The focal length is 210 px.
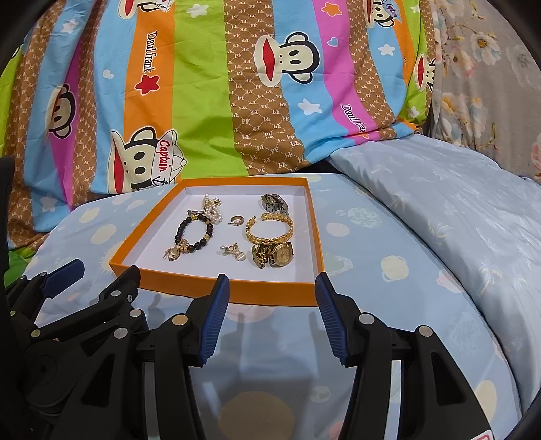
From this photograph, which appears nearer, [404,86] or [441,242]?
[441,242]

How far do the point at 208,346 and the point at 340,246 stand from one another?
0.19m

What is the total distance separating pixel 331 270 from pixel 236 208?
0.540 ft

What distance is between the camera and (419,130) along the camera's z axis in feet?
2.22

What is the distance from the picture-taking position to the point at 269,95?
0.46m

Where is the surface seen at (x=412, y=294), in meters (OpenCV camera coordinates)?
(0.139, 0.066, 0.165)

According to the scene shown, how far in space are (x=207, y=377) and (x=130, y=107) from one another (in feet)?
1.86

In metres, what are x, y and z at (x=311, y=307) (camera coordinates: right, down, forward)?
(0.033, 0.067, 0.167)

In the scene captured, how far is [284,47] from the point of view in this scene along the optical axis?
0.44 meters

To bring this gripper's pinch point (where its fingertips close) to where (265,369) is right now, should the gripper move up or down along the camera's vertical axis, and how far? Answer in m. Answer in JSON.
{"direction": "down", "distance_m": 0.064}

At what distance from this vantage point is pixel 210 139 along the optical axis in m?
0.45

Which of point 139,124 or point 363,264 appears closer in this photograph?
point 363,264

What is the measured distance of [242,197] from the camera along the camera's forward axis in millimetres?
327

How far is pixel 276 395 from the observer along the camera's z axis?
0.11m

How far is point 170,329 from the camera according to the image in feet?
0.23

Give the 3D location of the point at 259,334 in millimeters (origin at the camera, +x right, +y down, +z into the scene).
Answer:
(-9, 82, 148)

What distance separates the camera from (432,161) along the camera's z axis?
0.41m

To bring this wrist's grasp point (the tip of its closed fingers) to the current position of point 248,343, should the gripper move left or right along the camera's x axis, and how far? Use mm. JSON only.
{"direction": "left", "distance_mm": 19}

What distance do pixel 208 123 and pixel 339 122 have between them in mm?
335

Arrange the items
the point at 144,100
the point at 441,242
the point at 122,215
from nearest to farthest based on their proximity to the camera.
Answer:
the point at 441,242 < the point at 122,215 < the point at 144,100

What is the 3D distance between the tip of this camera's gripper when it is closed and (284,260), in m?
0.08

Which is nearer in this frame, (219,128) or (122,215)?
(122,215)

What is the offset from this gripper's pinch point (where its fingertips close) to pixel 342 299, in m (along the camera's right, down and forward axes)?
(0.031, -0.004, -0.041)

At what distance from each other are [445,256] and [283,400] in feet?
0.75

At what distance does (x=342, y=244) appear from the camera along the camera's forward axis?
0.762ft

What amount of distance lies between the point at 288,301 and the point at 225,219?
0.15 metres

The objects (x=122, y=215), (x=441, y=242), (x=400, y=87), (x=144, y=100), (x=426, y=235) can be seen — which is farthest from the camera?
(x=400, y=87)
